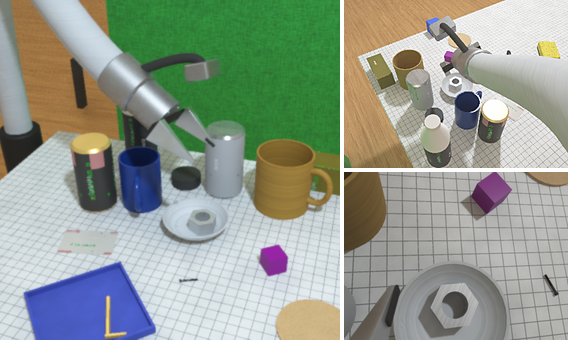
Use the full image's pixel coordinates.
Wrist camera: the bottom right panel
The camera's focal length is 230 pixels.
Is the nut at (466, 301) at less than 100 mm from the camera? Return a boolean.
False
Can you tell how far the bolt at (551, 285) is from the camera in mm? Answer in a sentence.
The camera sees the bolt at (551, 285) at a depth of 256 mm.
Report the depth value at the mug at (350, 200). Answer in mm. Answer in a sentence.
The camera is separated from the mug at (350, 200) by 160 mm.
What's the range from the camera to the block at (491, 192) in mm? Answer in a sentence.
The estimated depth of the block at (491, 192) from the camera is 244 mm.
